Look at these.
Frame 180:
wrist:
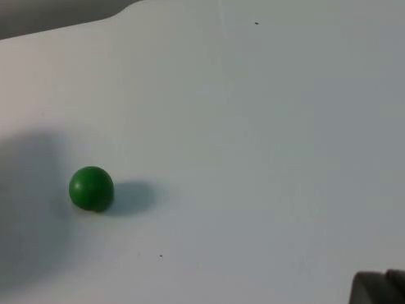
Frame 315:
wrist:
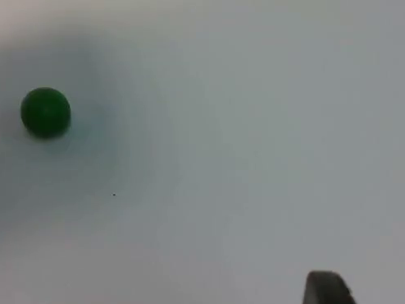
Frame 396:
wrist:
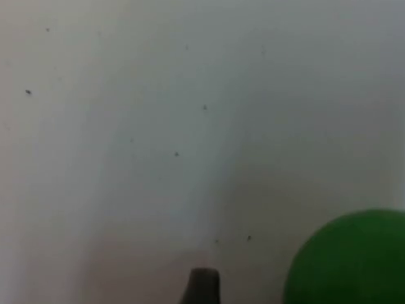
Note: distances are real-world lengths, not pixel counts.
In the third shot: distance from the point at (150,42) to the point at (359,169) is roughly 65 mm
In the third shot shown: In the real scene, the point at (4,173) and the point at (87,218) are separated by 27 mm, point to point.
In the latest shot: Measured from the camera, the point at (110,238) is 133 mm away.
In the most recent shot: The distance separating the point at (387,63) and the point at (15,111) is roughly 100 mm.
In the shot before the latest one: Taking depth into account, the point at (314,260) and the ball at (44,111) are 261 mm apart.
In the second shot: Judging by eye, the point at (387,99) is 481 mm from the camera.
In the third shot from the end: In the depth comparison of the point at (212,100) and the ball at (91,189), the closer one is the ball at (91,189).
